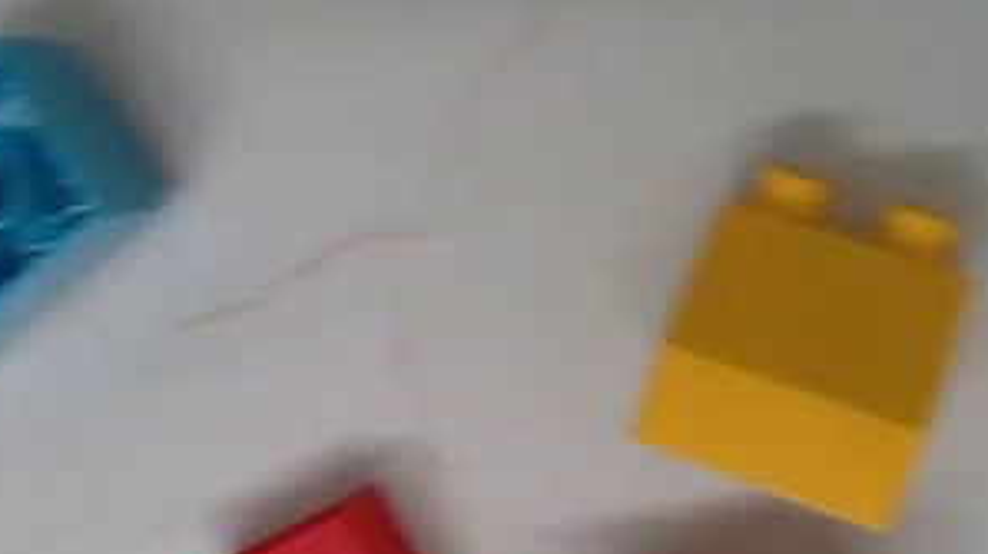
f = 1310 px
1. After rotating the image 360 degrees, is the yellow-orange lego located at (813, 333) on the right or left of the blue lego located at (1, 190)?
right
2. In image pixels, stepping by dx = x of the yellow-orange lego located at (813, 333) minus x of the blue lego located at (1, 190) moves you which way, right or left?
right
